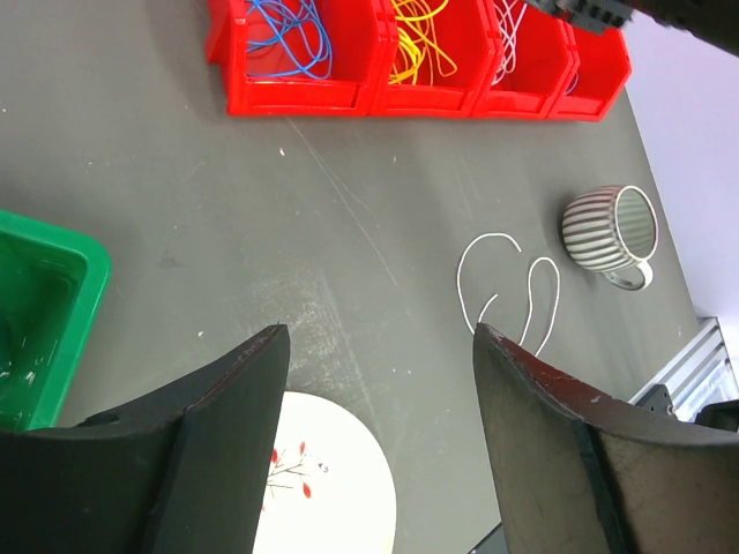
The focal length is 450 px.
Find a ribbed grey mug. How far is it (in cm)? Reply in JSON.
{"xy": [609, 224], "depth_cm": 48.8}
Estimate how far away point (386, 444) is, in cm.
39.0
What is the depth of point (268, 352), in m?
0.125
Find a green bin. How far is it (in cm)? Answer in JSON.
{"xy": [54, 270], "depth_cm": 26.4}
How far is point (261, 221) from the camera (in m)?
0.357
